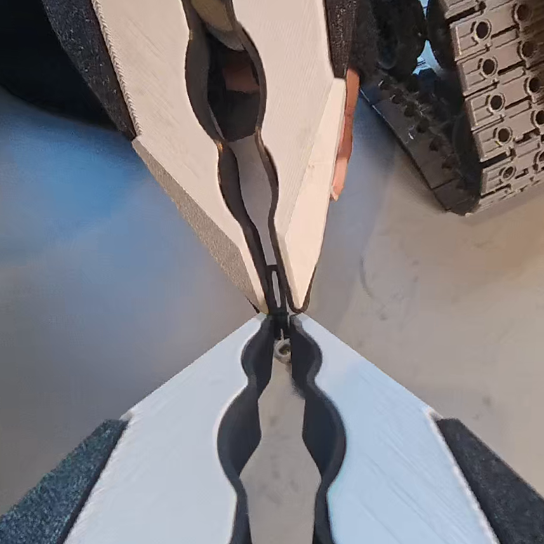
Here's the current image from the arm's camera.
<question>Is the spot at 144,336 less than 10 centimeters from the camera?
[A] Yes [B] No</question>
<answer>B</answer>
<question>Give an estimate of the distance between the spot at 168,286 and the spot at 121,467.
[A] 16.0 centimeters [B] 52.2 centimeters [C] 35.2 centimeters [D] 23.7 centimeters</question>
<answer>A</answer>
<question>From this vantage point, how far off is the spot at 213,417?
[A] 17.4 centimeters [B] 9.1 centimeters</question>
<answer>B</answer>
<question>The spot at 168,286 is further than the spot at 466,433 by how much?
[A] 7.9 centimeters [B] 15.0 centimeters [C] 4.1 centimeters [D] 2.2 centimeters</question>
<answer>B</answer>
<question>Work out how far the spot at 406,166 is from the camera's viewpoint.
[A] 14.4 centimeters [B] 45.1 centimeters [C] 25.5 centimeters [D] 8.2 centimeters</question>
<answer>C</answer>
<question>depth of the spot at 53,35
[A] 31.9 centimeters [B] 63.6 centimeters [C] 126.8 centimeters [D] 16.0 centimeters</question>
<answer>A</answer>
<question>Judging from the image, how far is the spot at 144,336 from the spot at 466,433?
[A] 70.8 centimeters [B] 16.4 centimeters [C] 34.1 centimeters [D] 147.1 centimeters</question>
<answer>B</answer>
